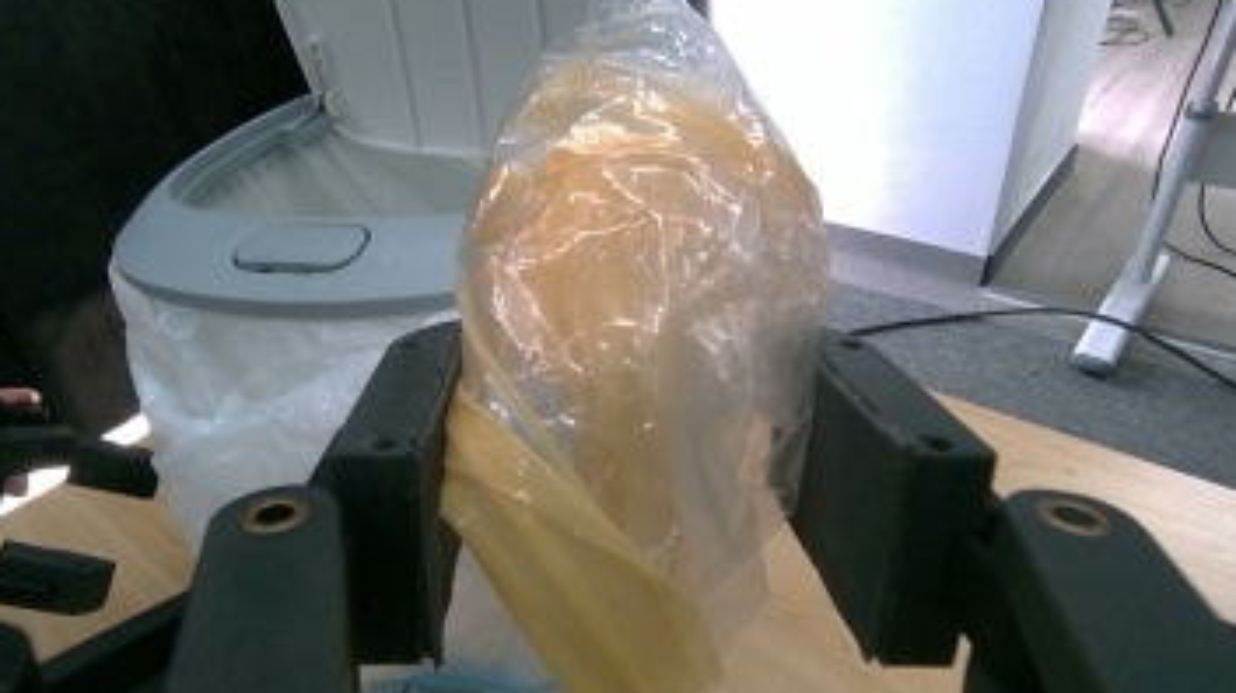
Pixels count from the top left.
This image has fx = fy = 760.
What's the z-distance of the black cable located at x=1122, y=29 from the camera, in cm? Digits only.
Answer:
313.5
